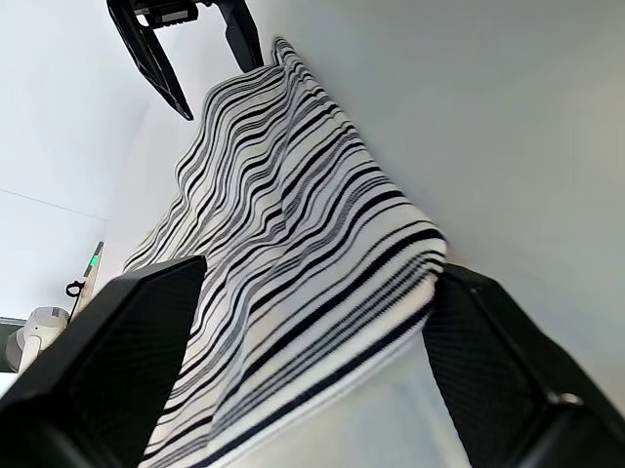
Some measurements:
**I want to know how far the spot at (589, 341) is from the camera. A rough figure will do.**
~8 centimeters

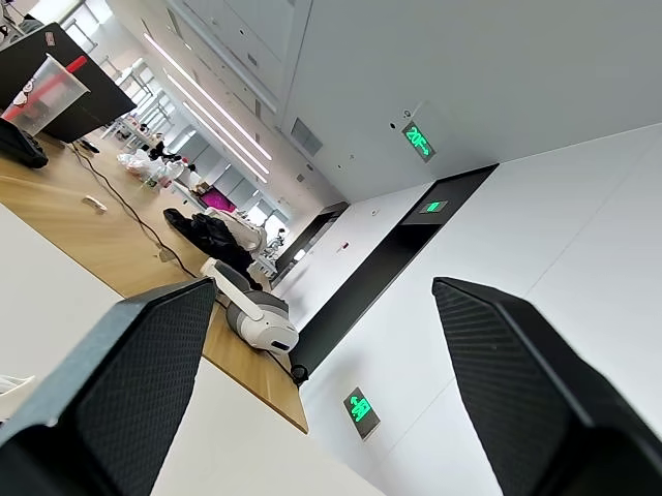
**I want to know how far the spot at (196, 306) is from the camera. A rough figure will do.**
~9 centimeters

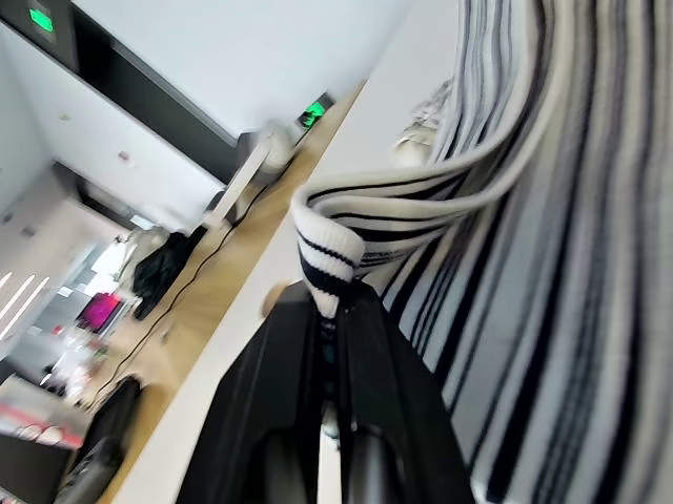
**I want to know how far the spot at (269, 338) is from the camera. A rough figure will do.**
~7 centimeters

